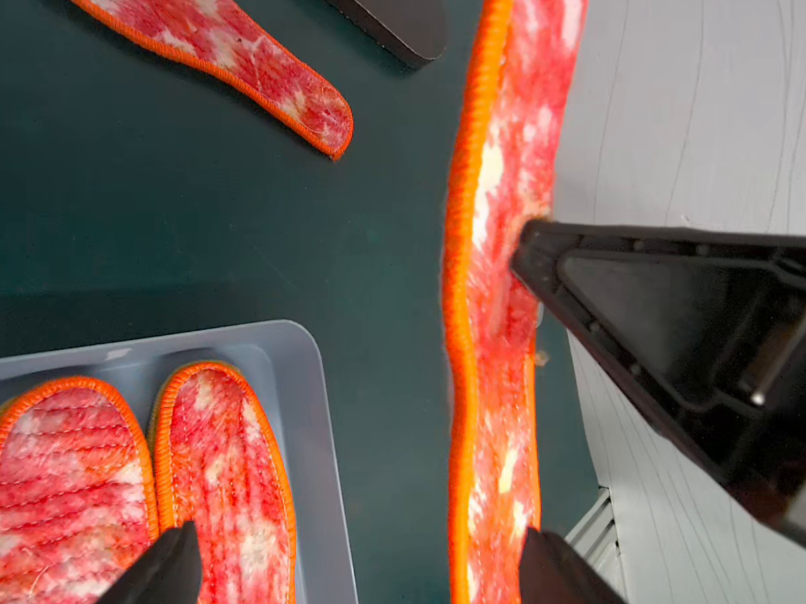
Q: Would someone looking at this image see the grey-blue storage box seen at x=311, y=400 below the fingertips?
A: no
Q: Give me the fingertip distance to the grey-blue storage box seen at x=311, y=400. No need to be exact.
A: ~0.18 m
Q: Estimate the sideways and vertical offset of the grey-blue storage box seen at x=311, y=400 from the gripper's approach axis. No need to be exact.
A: left by 0.03 m, down by 0.09 m
